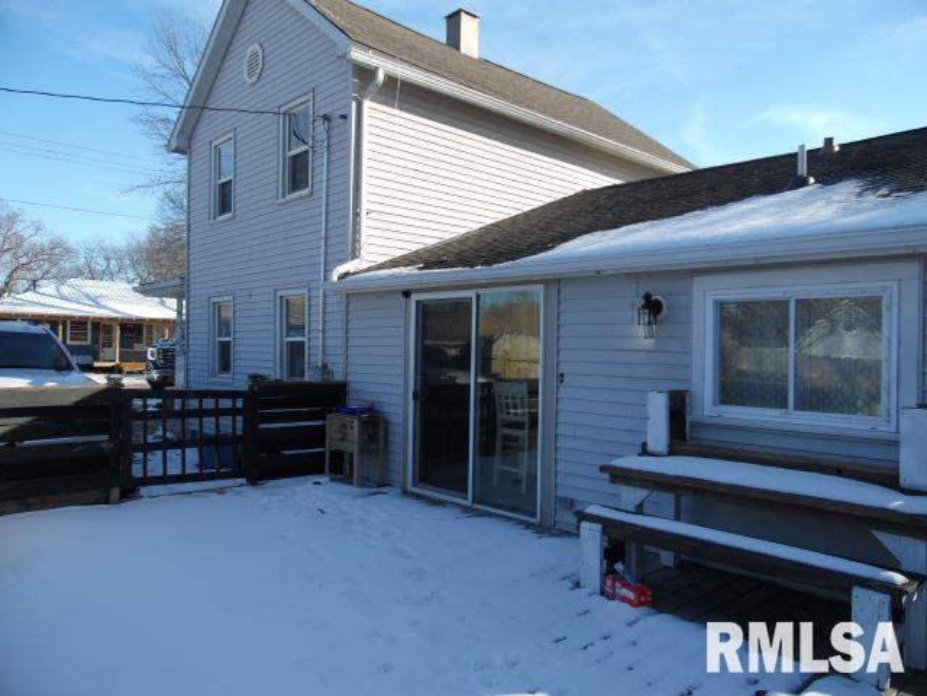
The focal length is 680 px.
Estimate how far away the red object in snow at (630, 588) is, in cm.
418.0
